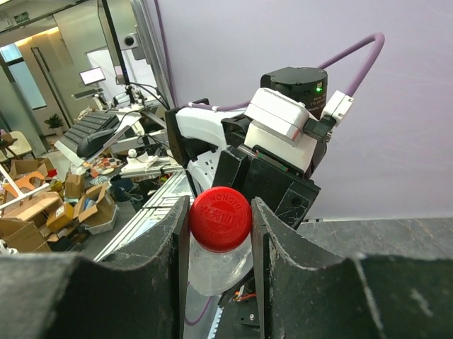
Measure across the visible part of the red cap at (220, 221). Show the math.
Real size ≈ 3.1 cm
Endpoints: (220, 186), (220, 251)
Apparent size = 251 - 186 = 65 px
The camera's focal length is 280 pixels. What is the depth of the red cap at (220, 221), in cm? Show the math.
Depth = focal length * real size / apparent size = 280 * 3.1 / 65 = 13.4 cm
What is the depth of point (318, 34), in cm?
63.6
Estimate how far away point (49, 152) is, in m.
5.323
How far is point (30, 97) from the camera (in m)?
4.970
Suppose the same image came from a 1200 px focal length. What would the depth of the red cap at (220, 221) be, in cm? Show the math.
Depth = focal length * real size / apparent size = 1200 * 3.1 / 65 = 57.2 cm
